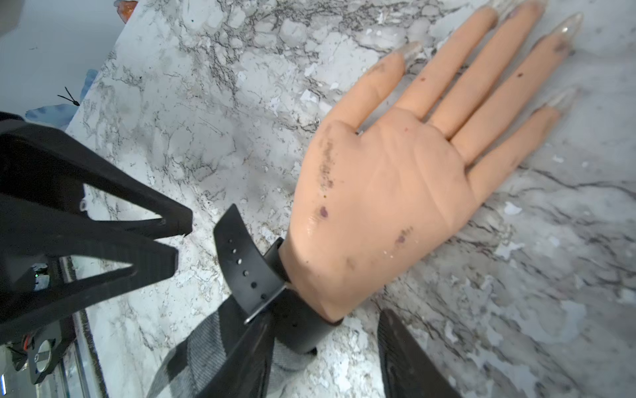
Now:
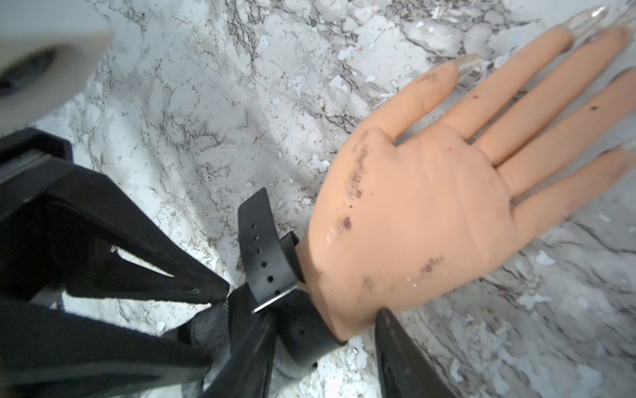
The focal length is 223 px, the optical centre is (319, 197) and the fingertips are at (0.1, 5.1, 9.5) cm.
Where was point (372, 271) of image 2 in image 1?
[352, 251]
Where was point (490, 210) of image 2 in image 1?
[448, 178]
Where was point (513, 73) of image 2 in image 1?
[453, 51]
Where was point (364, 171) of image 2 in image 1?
[332, 162]
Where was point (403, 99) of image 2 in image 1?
[358, 91]
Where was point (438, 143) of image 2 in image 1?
[395, 126]
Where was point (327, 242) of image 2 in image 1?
[308, 233]
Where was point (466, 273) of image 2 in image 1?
[435, 238]
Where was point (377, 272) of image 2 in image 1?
[357, 251]
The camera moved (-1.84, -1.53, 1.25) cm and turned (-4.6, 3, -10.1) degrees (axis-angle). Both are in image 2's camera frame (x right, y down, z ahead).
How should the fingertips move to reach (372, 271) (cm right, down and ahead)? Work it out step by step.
Match in image 1: (352, 251)
Lens distortion: small
Corrected for the turn = (352, 251) rotated by (4.6, -3, 10.1) degrees = (332, 236)
Parallax in x = 332 - 372 = -40 px
Pixels from centre = 332 - 319 = 13 px
Depth = (focal length * move right - pixels from centre * move ahead) / parallax = (223 * (-1.84) - 13 * 1.25) / (-40) = (-410.32 - 16.25) / (-40) = -426.57 / (-40) = 10.7 cm
Right of the camera: about 2.5 cm
Down from the camera: about 3.3 cm
From the fingertips = (right, down, depth) - fingertips = (2.5, 3.3, 10.7) - (0.1, 5.1, 9.5) = (2.4, -1.8, 1.2) cm
Is that point where the fingertips would close? no
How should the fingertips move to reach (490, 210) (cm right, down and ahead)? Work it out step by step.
Match in image 1: (448, 178)
Lens distortion: small
Corrected for the turn = (448, 178) rotated by (4.6, -3, 10.1) degrees = (436, 182)
Parallax in x = 436 - 490 = -54 px
Pixels from centre = 436 - 319 = 117 px
Depth = (focal length * move right - pixels from centre * move ahead) / parallax = (223 * (-1.84) - 117 * 1.25) / (-54) = (-410.32 - 146.25) / (-54) = -556.57 / (-54) = 10.3 cm
Right of the camera = (x - centre x) * depth / focal length = (490 - 319) * 10.3 / 223 = 7.9 cm
Down from the camera = (y - centre y) * depth / focal length = (210 - 197) * 10.3 / 223 = 0.6 cm
From the fingertips = (right, down, depth) - fingertips = (7.9, 0.6, 10.3) - (0.1, 5.1, 9.5) = (7.8, -4.5, 0.8) cm
Is that point where the fingertips would close? no
